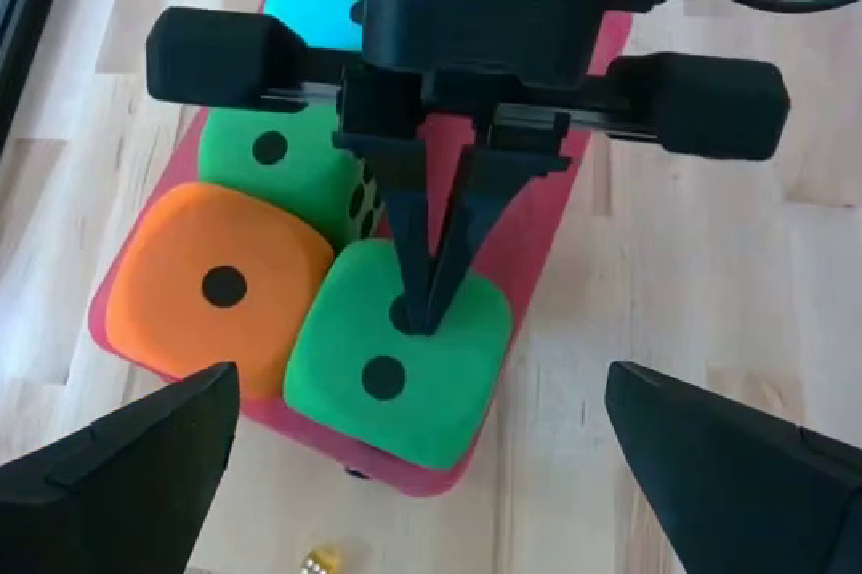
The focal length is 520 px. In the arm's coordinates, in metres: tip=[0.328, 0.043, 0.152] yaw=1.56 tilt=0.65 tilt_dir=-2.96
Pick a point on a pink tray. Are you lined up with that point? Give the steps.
Pink tray: pixel (511, 255)
Spot straight below the gripper: (440, 406)
Error right in the image ≈ 0.033 m
Error up in the image ≈ 0.066 m
Image right, in the arm's axes = (cos(yaw), sin(yaw)) = (cos(1.56), sin(1.56)) = (0.011, 1.000)
Image up, in the arm's axes = (-sin(yaw), cos(yaw)) = (-1.000, 0.011)
Move = error right × image right + error up × image up = 0.033 × (0.011, 1.000) + 0.066 × (-1.000, 0.011) = (-0.066, 0.034) m
Goal = tip + move = (0.328, 0.043) + (-0.066, 0.034) = (0.262, 0.077) m
Length of the move = √((-0.066)² + 0.034²) = 0.074 m
Lined up (within 0.02 m)? 0.074 ≥ 0.02, so no
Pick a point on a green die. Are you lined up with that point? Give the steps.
Green die: pixel (391, 387)
Spot straight below the gripper: (440, 406)
Error right in the image ≈ -0.017 m
Error up in the image ≈ 0.007 m
Image right, in the arm's axes = (cos(yaw), sin(yaw)) = (cos(1.56), sin(1.56)) = (0.011, 1.000)
Image up, in the arm's axes = (-sin(yaw), cos(yaw)) = (-1.000, 0.011)
Move = error right × image right + error up × image up = -0.017 × (0.011, 1.000) + 0.007 × (-1.000, 0.011) = (-0.007, -0.017) m
Goal = tip + move = (0.328, 0.043) + (-0.007, -0.017) = (0.321, 0.026) m
Length of the move = √((-0.007)² + (-0.017)²) = 0.018 m
Lined up (within 0.02 m)? 0.018 < 0.02, so yes
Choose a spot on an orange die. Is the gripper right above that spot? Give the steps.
Orange die: pixel (226, 262)
Spot straight below the gripper: (440, 406)
Error right in the image ≈ -0.085 m
Error up in the image ≈ 0.058 m
Image right, in the arm's axes = (cos(yaw), sin(yaw)) = (cos(1.56), sin(1.56)) = (0.011, 1.000)
Image up, in the arm's axes = (-sin(yaw), cos(yaw)) = (-1.000, 0.011)
Move = error right × image right + error up × image up = -0.085 × (0.011, 1.000) + 0.058 × (-1.000, 0.011) = (-0.059, -0.084) m
Goal = tip + move = (0.328, 0.043) + (-0.059, -0.084) = (0.269, -0.041) m
Length of the move = √((-0.059)² + (-0.084)²) = 0.103 m
Lined up (within 0.02 m)? 0.103 ≥ 0.02, so no
